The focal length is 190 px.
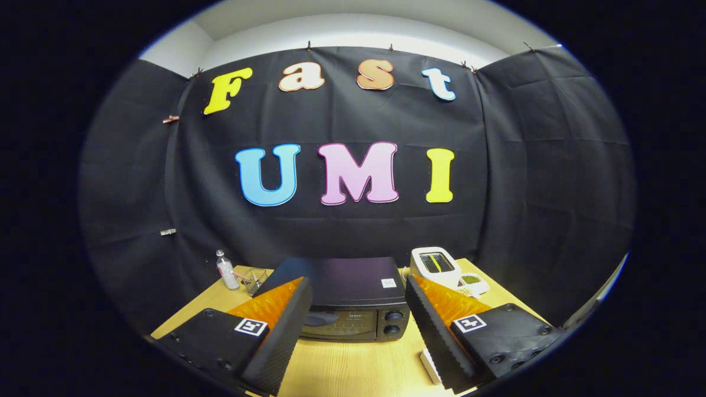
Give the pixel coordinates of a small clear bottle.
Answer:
(227,271)

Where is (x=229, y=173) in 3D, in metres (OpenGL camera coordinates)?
(-0.651, 0.154, -0.863)

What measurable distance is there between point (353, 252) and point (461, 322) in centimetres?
93.0

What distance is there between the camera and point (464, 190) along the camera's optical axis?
0.984 m

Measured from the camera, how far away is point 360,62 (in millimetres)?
856

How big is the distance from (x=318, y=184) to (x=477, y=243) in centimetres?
106.0

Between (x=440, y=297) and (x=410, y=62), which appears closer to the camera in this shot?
(x=440, y=297)

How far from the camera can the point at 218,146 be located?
2.748 ft

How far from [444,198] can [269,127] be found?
3.360ft

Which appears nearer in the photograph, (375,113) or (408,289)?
(408,289)

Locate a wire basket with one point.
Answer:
(256,278)

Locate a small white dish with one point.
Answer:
(472, 282)

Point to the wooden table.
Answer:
(349, 370)

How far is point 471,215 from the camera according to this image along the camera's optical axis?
1.004 m

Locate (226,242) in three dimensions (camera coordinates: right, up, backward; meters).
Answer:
(-0.687, -0.273, -0.860)

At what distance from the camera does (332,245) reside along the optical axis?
3.092 feet

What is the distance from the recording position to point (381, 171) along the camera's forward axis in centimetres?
93.1

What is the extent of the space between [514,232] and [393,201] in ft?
2.613

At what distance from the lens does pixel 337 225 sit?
936 millimetres

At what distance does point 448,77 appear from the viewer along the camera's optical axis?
900 mm

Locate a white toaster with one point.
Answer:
(435, 265)

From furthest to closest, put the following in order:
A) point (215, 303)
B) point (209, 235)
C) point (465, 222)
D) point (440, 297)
point (465, 222) → point (209, 235) → point (215, 303) → point (440, 297)

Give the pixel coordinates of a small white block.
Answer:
(430, 367)
